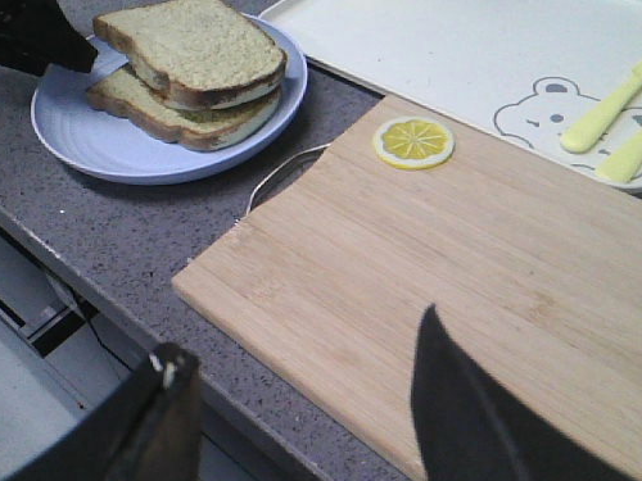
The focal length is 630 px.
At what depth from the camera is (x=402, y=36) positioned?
1.926 feet

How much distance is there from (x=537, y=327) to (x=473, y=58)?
0.287 metres

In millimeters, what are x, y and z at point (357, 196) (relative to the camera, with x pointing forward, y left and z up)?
(435, -25, 30)

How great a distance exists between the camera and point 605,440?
32.1cm

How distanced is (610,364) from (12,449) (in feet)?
4.035

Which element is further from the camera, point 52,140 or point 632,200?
point 52,140

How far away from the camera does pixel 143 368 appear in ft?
0.325

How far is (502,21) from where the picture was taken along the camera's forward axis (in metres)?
0.596

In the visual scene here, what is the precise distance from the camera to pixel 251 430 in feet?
1.178

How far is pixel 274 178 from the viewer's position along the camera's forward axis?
469 mm

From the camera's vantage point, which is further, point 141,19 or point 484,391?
point 141,19

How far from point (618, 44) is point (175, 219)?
0.412 metres

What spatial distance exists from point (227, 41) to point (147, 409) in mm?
457

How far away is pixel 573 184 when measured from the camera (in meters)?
0.435

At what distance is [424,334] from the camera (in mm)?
120

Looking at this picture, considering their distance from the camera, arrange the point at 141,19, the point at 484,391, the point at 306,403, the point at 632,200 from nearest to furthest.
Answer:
the point at 484,391, the point at 306,403, the point at 632,200, the point at 141,19

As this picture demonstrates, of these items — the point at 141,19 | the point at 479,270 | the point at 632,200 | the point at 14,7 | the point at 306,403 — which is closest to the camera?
the point at 306,403

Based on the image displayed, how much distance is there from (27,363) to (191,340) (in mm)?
1156

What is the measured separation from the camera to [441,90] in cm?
53.1

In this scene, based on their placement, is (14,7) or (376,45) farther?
(376,45)

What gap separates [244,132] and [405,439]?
0.266m

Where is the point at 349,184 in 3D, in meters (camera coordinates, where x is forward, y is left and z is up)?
(0.443, -0.020, 0.040)

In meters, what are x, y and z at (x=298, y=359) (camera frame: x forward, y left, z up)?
(0.355, 0.013, -0.066)
